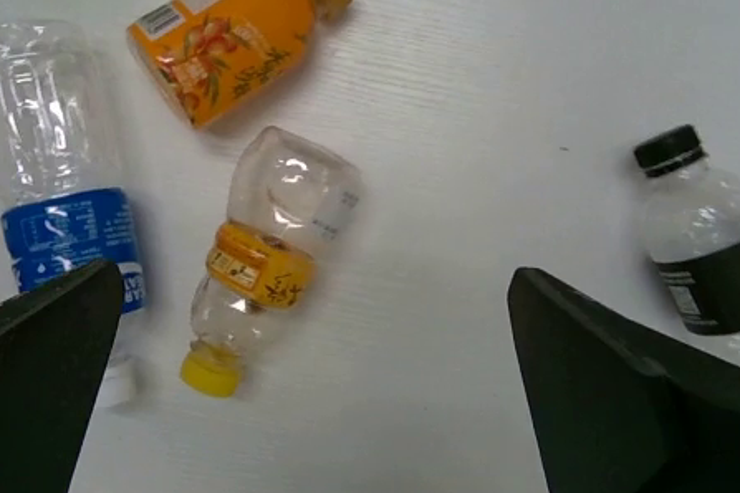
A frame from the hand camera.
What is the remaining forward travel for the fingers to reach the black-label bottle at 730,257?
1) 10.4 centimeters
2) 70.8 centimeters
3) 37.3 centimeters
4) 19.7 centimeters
1)

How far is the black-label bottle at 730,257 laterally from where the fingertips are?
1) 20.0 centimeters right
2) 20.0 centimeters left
1)

